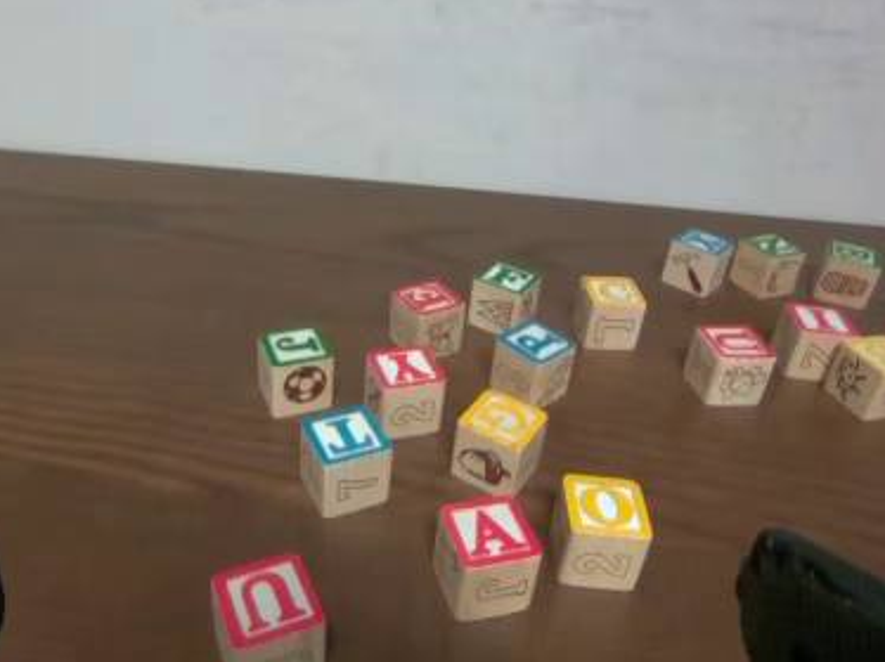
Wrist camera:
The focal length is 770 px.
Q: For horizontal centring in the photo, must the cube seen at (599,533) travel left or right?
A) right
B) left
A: B
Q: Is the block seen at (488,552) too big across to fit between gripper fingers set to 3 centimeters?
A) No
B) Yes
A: B
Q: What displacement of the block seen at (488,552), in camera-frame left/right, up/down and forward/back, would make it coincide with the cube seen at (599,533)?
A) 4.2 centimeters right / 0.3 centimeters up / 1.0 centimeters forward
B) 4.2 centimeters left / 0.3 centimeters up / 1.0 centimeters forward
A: A
